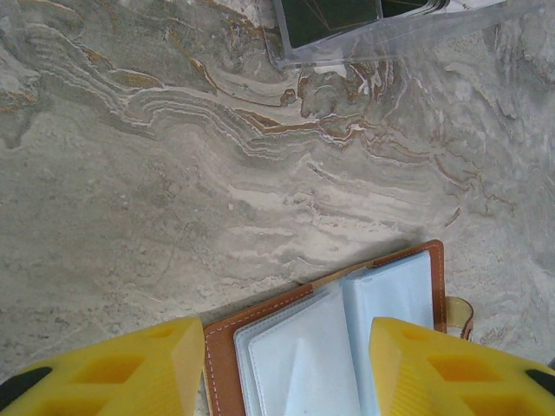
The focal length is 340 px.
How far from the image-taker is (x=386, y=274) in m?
0.177

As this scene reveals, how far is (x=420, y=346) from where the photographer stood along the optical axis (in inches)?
2.82

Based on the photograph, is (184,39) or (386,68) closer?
(184,39)

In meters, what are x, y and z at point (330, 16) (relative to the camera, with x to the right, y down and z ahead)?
(0.019, -0.076, 0.133)

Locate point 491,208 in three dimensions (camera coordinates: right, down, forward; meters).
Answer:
(0.173, 0.000, 0.279)

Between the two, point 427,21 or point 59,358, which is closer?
point 59,358

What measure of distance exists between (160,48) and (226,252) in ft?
0.263

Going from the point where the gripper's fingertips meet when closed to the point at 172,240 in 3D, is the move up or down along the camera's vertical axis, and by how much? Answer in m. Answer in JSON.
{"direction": "up", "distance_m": 0.023}

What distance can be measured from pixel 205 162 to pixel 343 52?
0.096 metres

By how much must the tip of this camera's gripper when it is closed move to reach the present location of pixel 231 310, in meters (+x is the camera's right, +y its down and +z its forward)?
(-0.022, 0.008, 0.049)

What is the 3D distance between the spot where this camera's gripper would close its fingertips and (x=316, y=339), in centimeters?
6.4

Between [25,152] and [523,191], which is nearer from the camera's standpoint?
[25,152]

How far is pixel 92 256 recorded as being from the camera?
0.111 metres

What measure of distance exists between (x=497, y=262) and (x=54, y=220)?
32.0cm

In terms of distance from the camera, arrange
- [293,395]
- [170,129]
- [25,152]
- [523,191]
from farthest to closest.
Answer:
[523,191], [293,395], [170,129], [25,152]

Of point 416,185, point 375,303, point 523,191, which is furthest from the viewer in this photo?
point 523,191

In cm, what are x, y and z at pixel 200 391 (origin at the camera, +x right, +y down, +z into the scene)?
(-3.2, 7.3, 13.5)

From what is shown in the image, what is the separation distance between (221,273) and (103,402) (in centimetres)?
8.2

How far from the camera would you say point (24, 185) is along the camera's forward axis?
9.9 cm

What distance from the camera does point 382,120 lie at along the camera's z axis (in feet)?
0.634

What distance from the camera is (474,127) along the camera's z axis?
257 millimetres

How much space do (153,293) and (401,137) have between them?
16.1 cm

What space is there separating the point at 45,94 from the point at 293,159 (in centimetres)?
9.6

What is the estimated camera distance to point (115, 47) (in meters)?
0.112

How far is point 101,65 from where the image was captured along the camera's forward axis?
0.110 m

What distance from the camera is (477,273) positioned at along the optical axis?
10.59 inches

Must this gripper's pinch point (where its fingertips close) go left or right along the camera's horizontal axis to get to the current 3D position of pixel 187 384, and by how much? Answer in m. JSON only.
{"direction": "left", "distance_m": 0.023}
